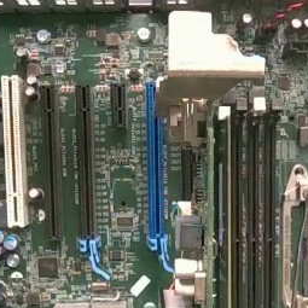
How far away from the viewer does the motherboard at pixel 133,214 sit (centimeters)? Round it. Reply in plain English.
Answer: Close to 29 centimeters.
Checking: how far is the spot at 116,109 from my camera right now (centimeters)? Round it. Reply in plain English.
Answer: Close to 28 centimeters.
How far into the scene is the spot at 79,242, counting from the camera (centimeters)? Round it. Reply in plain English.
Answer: The spot at 79,242 sits about 28 centimeters away.
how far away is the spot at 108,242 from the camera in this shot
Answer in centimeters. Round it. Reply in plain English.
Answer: 29 centimeters.
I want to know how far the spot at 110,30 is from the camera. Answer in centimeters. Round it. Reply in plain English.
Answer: The camera is 29 centimeters from the spot at 110,30.
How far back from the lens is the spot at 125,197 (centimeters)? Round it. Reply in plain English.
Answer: 29 centimeters from the camera.
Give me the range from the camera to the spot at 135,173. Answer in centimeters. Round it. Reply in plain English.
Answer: The depth is 29 centimeters.
